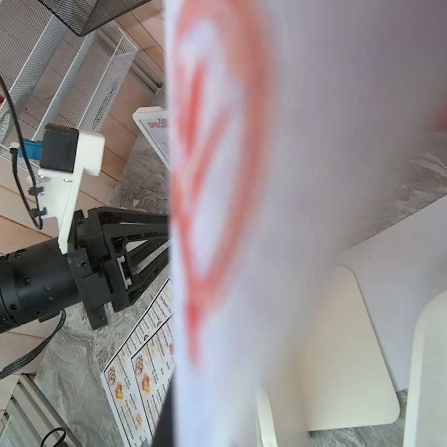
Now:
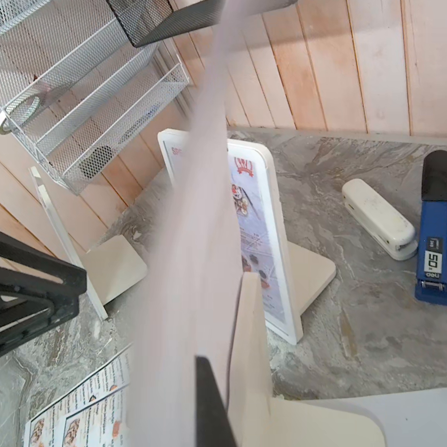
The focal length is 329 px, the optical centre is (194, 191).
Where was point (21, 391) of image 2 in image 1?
[86, 356]
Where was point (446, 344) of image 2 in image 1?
[389, 200]
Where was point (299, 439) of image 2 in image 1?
[304, 301]
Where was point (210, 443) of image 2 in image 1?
on the gripper
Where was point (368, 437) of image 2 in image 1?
[349, 281]
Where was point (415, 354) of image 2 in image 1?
[370, 215]
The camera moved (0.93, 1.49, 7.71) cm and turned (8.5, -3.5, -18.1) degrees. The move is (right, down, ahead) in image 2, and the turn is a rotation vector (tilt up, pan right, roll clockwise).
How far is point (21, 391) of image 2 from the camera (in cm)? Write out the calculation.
Match in image 1: (86, 356)
Lens distortion: small, but non-square pixels can throw off triangulation
Depth ≈ 52.3 cm
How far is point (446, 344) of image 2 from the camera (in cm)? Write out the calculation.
Match in image 1: (389, 200)
Lens distortion: small, but non-square pixels can throw off triangulation
Depth ≈ 29.7 cm
